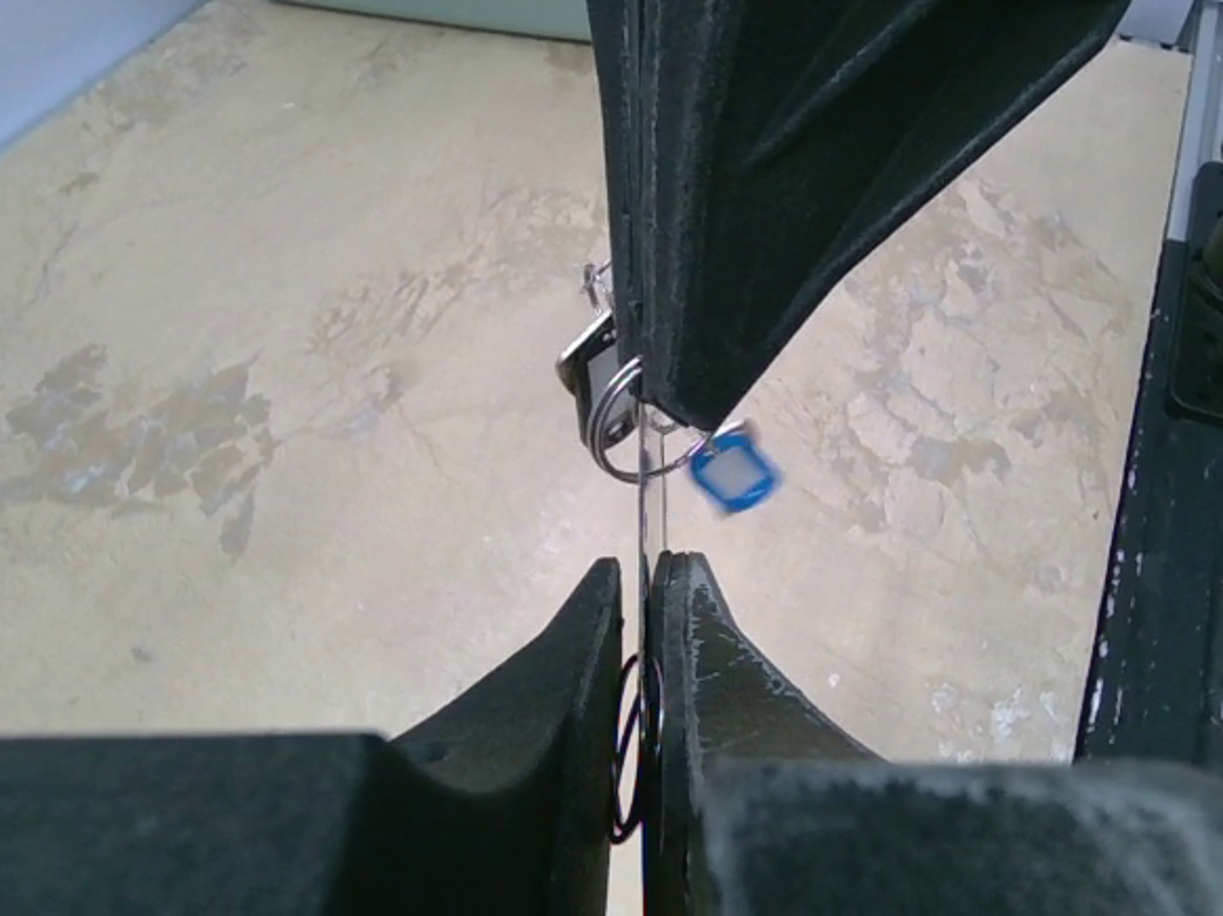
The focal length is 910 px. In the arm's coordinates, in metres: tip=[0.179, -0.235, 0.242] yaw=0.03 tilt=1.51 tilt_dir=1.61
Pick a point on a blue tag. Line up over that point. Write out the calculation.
Blue tag: at (736, 473)
Going straight down, the gripper lands at: (704, 873)
Error right in the picture ≈ 0.015 m
Error up in the picture ≈ 0.170 m
Picture right, in the arm's axes = (cos(yaw), sin(yaw)) = (cos(0.03), sin(0.03)) = (1.000, 0.030)
Picture up, in the arm's axes = (-sin(yaw), cos(yaw)) = (-0.030, 1.000)
Move = error right * picture right + error up * picture up = 0.015 * (1.000, 0.030) + 0.170 * (-0.030, 1.000) = (0.010, 0.170) m
Target = tip + move = (0.179, -0.235) + (0.010, 0.170) = (0.189, -0.065) m
Distance to move = sqrt(0.010^2 + 0.170^2) = 0.170 m
Lined up to begin with (within 0.02 m)? 0.170 >= 0.02, so no
